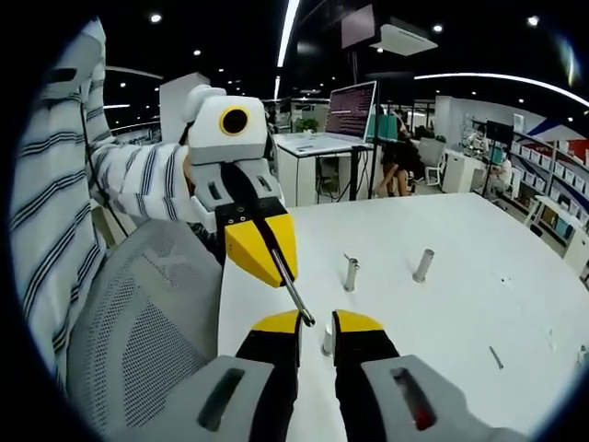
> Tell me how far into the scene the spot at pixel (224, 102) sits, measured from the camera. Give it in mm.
126mm.
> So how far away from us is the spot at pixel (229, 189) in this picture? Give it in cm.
14.7cm from the camera.
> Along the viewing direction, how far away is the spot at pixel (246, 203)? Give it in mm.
Looks like 141mm.
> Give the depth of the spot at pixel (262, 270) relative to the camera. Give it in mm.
Its depth is about 111mm.
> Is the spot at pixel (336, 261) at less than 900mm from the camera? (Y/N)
Y.
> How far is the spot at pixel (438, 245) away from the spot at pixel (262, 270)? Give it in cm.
Close to 46.5cm.
